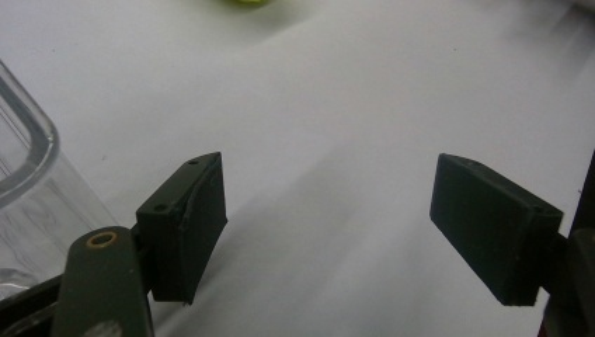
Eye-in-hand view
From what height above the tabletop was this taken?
12.5 centimeters

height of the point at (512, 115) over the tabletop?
0.0 centimeters

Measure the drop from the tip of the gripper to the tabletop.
3.0 centimeters

